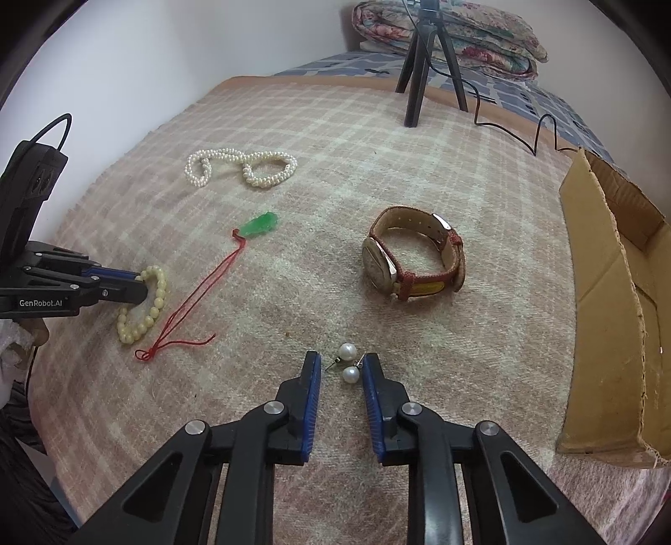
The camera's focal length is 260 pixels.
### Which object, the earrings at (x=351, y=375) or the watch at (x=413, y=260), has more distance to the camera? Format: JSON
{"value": "watch"}

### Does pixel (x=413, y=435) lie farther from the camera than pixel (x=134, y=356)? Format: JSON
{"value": false}

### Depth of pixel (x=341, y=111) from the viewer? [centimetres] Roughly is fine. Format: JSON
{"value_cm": 27}

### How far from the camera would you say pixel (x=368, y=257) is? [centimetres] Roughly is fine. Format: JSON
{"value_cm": 14}

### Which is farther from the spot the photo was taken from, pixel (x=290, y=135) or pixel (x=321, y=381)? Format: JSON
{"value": "pixel (x=290, y=135)"}

